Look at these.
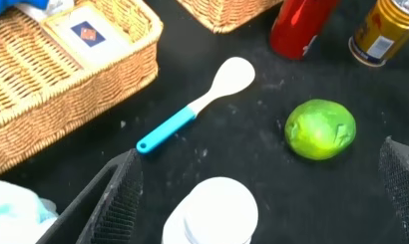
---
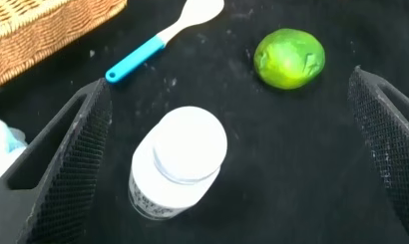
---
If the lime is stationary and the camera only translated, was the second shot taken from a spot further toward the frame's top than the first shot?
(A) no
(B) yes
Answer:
(A)
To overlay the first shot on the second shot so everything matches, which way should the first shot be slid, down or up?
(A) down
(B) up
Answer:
(B)
